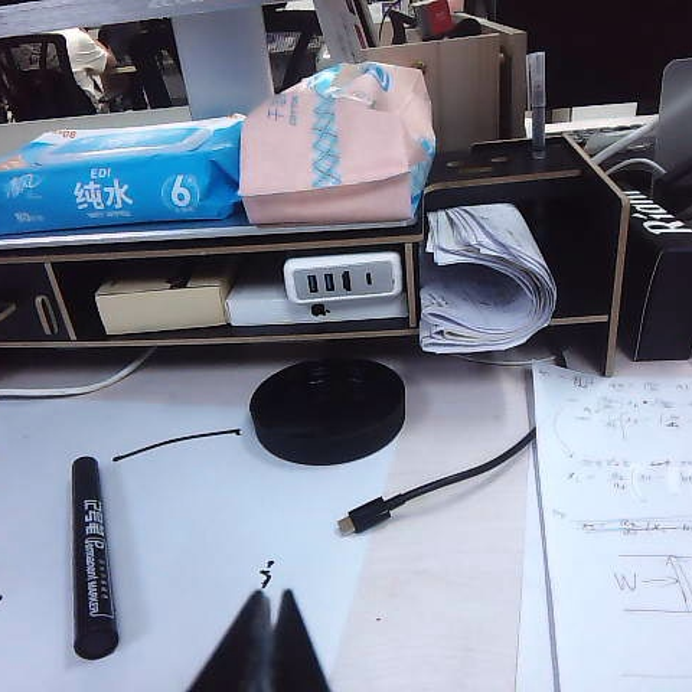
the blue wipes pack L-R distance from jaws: 15.1 centimetres to the left.
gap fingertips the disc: 31.9 centimetres.
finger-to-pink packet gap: 34.8 centimetres.
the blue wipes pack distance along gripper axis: 35.2 centimetres.
